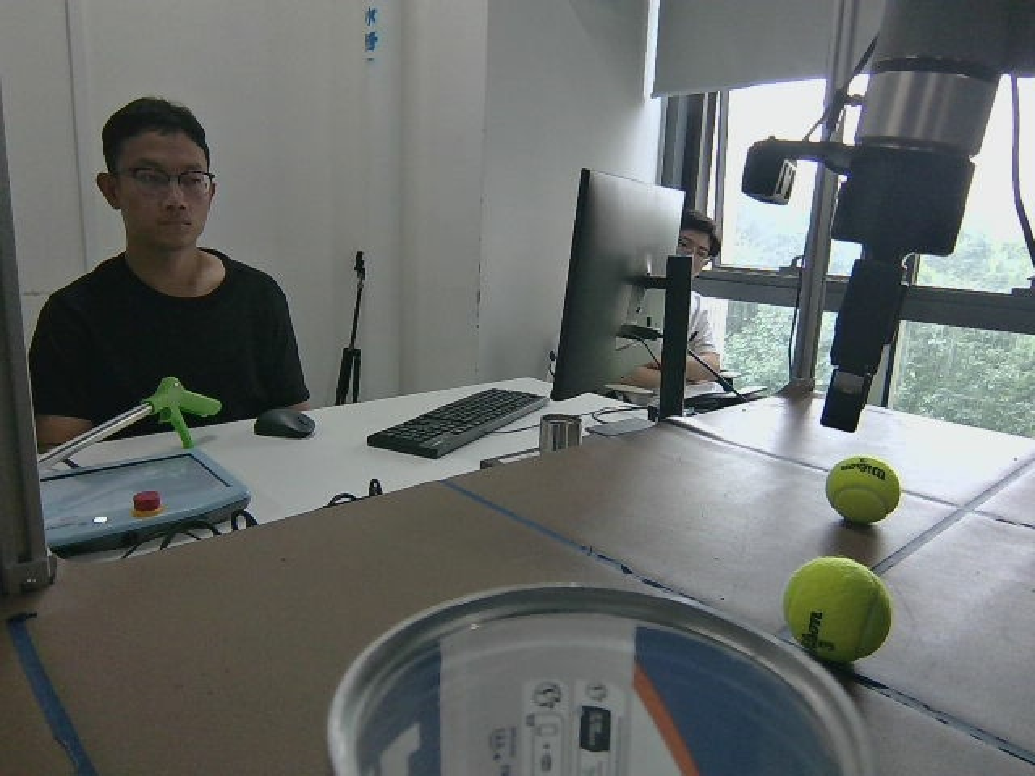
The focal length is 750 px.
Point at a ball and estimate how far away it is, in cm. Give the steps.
Position in the image: (835, 598)
Opposite edges: (801, 644), (872, 573)
Apparent size = √((872 − 801)² + (644 − 573)²) = 100 px
Real size ≈ 6.6 cm
Distance = focal length × real size ÷ apparent size = 750 × 6.6 ÷ 100 = 49.5 cm
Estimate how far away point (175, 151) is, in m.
1.252
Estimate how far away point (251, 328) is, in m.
1.421
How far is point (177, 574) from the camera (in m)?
0.584
